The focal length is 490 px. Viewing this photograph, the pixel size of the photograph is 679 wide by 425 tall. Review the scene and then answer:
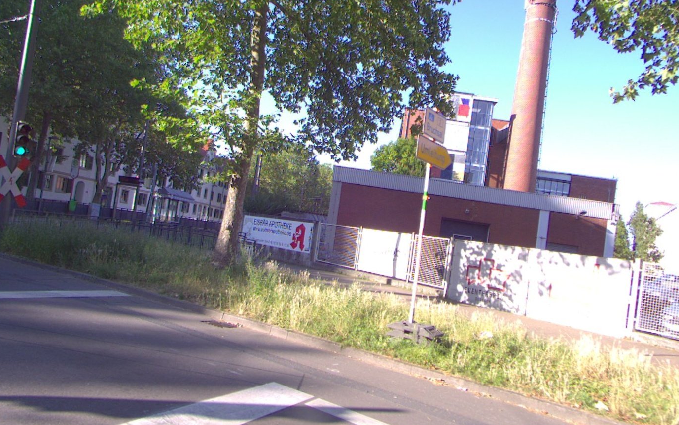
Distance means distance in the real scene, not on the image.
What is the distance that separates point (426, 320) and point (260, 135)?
6102 millimetres

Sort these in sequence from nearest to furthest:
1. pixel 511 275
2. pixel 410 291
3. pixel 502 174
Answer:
pixel 511 275, pixel 410 291, pixel 502 174

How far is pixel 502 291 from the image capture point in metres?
13.5

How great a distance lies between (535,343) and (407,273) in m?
8.28

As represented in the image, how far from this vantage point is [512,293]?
13.3 meters

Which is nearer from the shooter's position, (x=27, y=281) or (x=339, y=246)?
(x=27, y=281)

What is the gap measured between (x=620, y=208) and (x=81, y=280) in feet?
82.9

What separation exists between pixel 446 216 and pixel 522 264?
503 inches

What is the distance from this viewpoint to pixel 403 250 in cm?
1650

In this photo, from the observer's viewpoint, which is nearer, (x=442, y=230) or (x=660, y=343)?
(x=660, y=343)

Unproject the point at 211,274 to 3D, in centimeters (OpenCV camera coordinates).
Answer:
(-294, 138, 1124)

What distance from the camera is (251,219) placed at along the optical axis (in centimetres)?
2404

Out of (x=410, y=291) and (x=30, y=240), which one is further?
(x=410, y=291)

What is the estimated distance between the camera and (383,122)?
16.7 m

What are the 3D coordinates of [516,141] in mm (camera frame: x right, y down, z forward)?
(18749, -7190, 51182)

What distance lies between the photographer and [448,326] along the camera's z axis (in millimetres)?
8846

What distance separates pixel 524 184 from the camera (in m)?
50.4

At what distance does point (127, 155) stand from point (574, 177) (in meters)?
51.8

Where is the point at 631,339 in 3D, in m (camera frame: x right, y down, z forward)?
(6.63, 2.77, 10.81)

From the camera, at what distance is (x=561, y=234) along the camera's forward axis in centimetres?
2532

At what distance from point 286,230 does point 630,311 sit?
1405 centimetres

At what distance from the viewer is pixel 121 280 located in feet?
31.1

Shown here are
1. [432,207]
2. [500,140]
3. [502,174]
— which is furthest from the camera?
[500,140]
